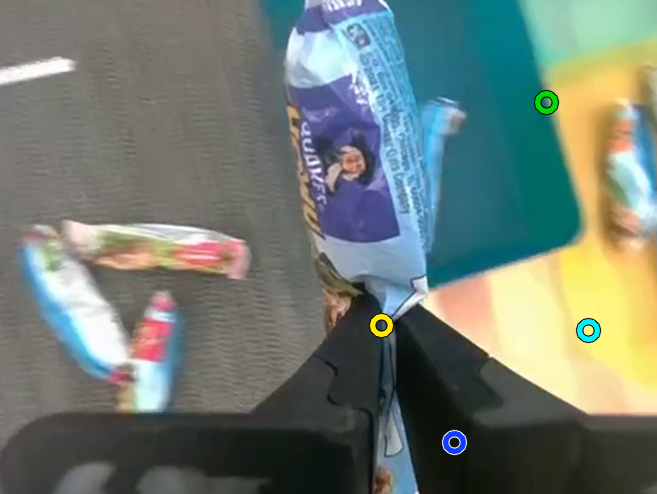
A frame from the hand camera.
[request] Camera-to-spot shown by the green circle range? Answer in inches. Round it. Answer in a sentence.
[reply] The distance between the lens and the spot shown by the green circle is 13 inches.
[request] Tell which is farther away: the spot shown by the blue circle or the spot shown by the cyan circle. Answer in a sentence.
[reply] Of the spot shown by the blue circle and the spot shown by the cyan circle, the camera is farther from the spot shown by the cyan circle.
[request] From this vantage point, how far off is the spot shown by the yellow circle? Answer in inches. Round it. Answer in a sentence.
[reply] From the viewpoint of this photo, the spot shown by the yellow circle is 4 inches away.
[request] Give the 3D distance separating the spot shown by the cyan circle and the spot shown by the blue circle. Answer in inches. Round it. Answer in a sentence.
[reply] The estimated distance from the spot shown by the blue circle to the spot shown by the cyan circle is 16 inches.
